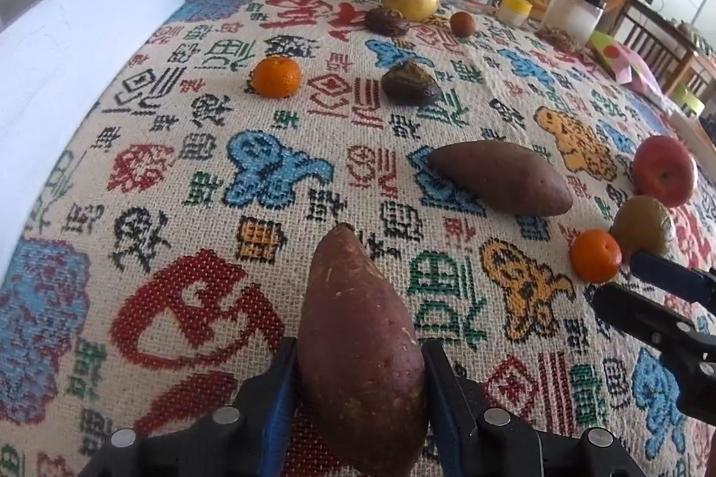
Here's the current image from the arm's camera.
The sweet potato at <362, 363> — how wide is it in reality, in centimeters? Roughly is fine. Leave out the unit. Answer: 4
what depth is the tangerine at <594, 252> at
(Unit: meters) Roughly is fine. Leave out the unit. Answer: 0.17
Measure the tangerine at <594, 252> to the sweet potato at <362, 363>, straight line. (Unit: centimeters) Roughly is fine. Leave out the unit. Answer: 15
